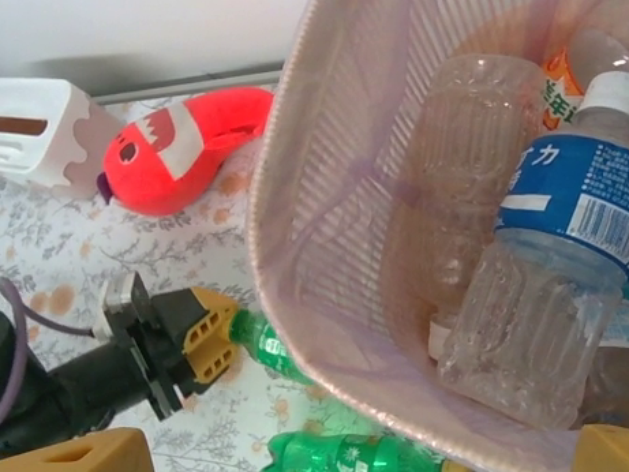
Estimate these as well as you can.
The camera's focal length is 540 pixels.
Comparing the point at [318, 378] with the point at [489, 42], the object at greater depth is the point at [489, 42].
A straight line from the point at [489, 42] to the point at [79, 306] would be 553 millimetres long.
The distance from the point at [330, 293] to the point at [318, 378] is 54 millimetres.
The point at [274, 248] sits 188 millimetres from the camera.
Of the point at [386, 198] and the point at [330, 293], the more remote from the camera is the point at [386, 198].
